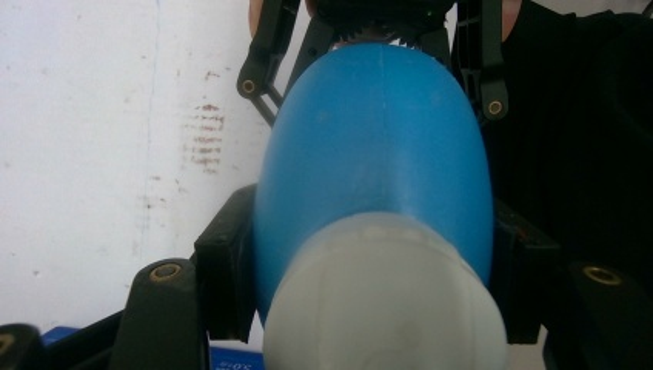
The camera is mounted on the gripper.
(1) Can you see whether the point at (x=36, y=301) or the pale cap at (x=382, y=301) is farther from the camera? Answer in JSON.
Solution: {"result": "point at (x=36, y=301)"}
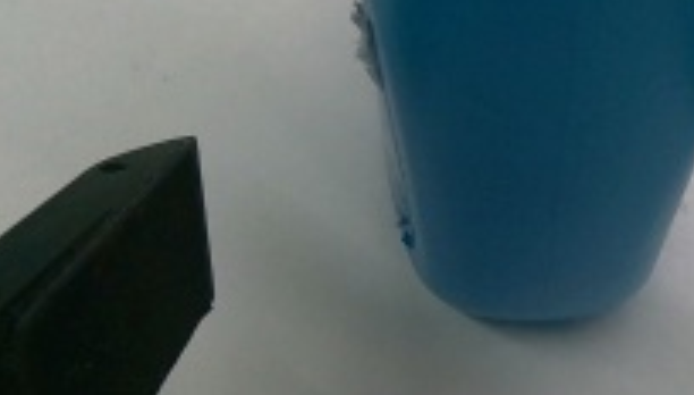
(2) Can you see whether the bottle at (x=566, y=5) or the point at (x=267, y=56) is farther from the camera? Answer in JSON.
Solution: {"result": "point at (x=267, y=56)"}
